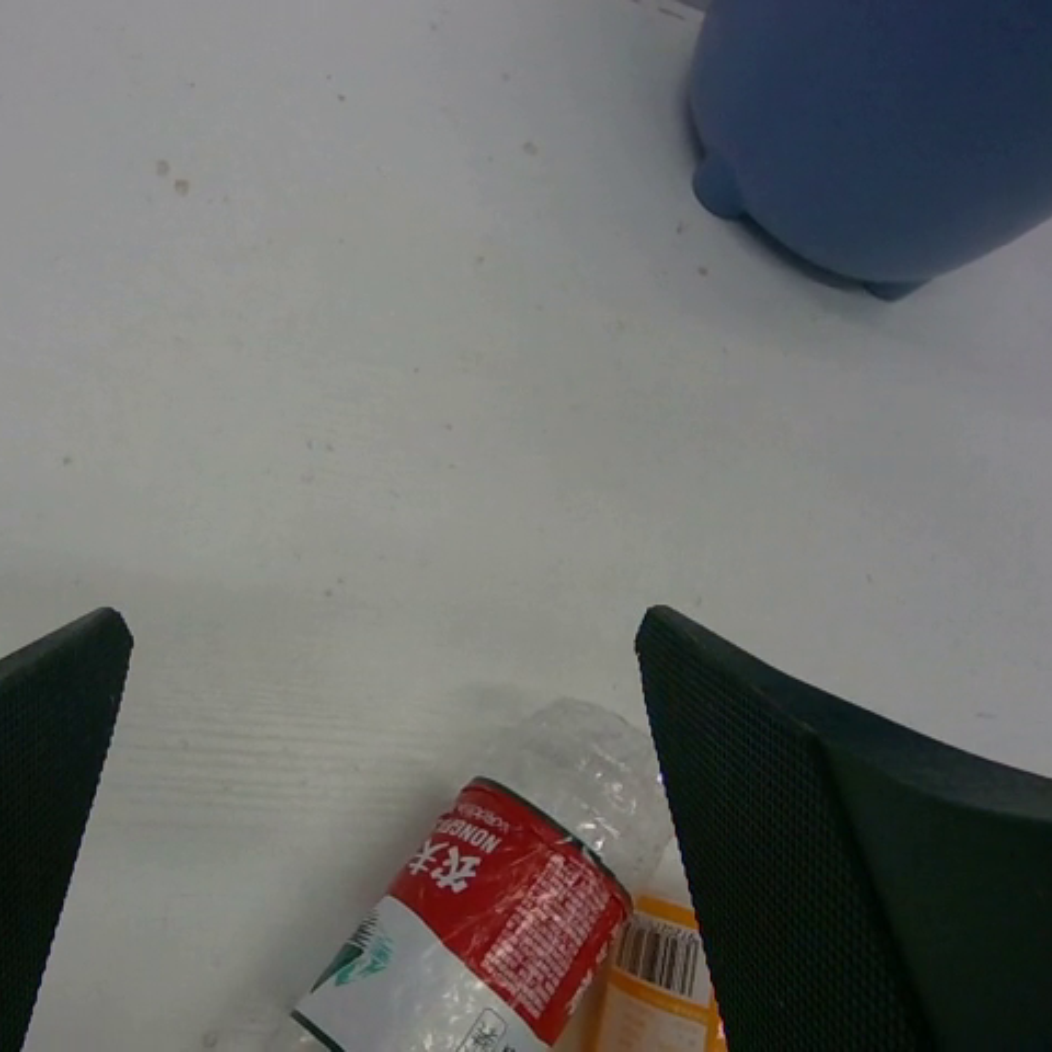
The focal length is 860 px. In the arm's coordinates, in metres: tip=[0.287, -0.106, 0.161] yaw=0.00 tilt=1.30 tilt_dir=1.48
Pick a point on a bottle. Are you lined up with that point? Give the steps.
Bottle: pixel (481, 952)
Spot straight below the gripper: (241, 795)
Gap right in the image ≈ 0.058 m
Gap up in the image ≈ -0.045 m
Image right, in the arm's axes = (cos(yaw), sin(yaw)) = (cos(0.00), sin(0.00)) = (1.000, 0.000)
Image up, in the arm's axes = (-sin(yaw), cos(yaw)) = (0.000, 1.000)
Move = gap right · image right + gap up · image up = 0.058 · (1.000, 0.000) + (-0.045) · (0.000, 1.000) = (0.058, -0.045) m
New position = tip + move = (0.287, -0.106) + (0.058, -0.045) = (0.345, -0.151) m
Length of the move = √(0.058² + (-0.045)²) = 0.073 m
Lined up (within 0.02 m)? 0.073 ≥ 0.02, so no
